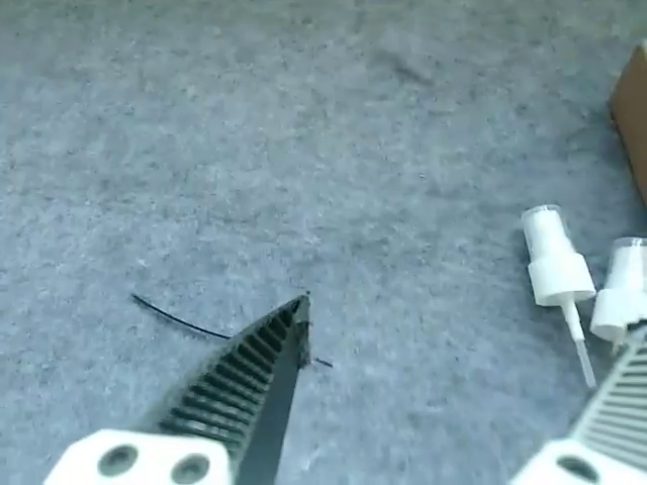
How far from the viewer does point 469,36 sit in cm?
26.0

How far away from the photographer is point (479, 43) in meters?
0.26

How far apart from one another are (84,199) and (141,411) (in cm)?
12.6

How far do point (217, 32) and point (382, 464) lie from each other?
264 millimetres

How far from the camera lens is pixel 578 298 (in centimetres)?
18.9

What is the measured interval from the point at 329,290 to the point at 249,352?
0.11 metres

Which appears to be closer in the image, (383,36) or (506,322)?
(506,322)

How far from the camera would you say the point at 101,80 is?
0.29m

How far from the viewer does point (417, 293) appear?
0.698 feet

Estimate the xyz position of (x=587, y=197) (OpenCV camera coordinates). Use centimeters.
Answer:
(12.5, -2.1, 21.7)

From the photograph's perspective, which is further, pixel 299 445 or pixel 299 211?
pixel 299 211

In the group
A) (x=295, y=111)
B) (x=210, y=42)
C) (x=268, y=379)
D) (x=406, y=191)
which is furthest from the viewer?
(x=210, y=42)

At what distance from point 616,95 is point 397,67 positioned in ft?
0.36

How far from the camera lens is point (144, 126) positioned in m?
0.28

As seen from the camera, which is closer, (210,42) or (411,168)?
(411,168)

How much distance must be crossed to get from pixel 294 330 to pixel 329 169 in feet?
0.45

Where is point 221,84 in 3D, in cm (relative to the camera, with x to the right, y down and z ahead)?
(-6.1, -9.5, 27.7)

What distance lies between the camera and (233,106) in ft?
0.88

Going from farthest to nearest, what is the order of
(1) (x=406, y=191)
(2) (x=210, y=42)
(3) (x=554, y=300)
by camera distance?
1. (2) (x=210, y=42)
2. (1) (x=406, y=191)
3. (3) (x=554, y=300)

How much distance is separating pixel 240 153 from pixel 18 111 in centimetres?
16.0

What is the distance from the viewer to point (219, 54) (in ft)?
0.94

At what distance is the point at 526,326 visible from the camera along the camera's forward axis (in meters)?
0.20

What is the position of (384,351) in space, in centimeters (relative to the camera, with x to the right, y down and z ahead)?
(2.8, 4.9, 20.6)
